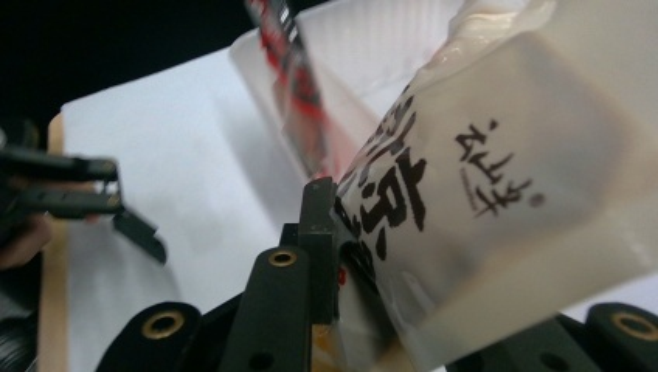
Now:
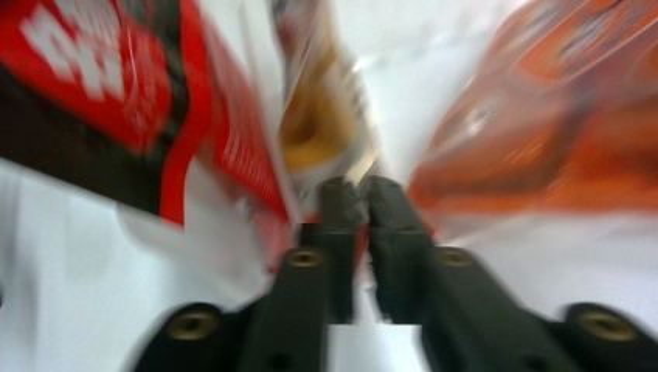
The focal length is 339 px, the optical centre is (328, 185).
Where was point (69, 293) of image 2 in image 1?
[192, 255]
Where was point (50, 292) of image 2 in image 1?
[178, 257]
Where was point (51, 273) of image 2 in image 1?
[176, 247]
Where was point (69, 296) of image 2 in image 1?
[192, 257]
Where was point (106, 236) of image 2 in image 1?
[208, 219]
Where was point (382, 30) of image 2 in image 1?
[360, 73]
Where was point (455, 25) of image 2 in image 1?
[402, 66]
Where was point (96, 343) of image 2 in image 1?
[221, 277]
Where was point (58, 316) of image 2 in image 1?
[189, 269]
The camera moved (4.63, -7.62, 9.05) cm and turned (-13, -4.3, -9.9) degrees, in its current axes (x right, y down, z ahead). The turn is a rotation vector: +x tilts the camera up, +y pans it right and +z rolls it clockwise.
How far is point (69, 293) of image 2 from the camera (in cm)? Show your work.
Same point in image 1: (192, 255)
Lens distortion: small
With the camera's turn undone = (192, 255) rotated by (13, 4.3, 9.9) degrees = (219, 155)
Shift in x = 219 - 69 = 150 px
Pixels from centre = 219 - 328 = -109 px
Depth = (focal length × move right - pixels from centre × move ahead) / shift = (339 × 4.63 - (-109) × 9.05) / 150 = (1569.57 - (-986.45)) / 150 = 2556.02 / 150 = 17.0 cm
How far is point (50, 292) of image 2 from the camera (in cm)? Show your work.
Same point in image 1: (178, 257)
Lens distortion: small
With the camera's turn undone = (178, 257) rotated by (13, 4.3, 9.9) degrees = (206, 155)
Shift in x = 206 - 50 = 156 px
Pixels from centre = 206 - 328 = -122 px
Depth = (focal length × move right - pixels from centre × move ahead) / shift = (339 × 4.63 - (-122) × 9.05) / 156 = (1569.57 - (-1104.1)) / 156 = 2673.67 / 156 = 17.1 cm
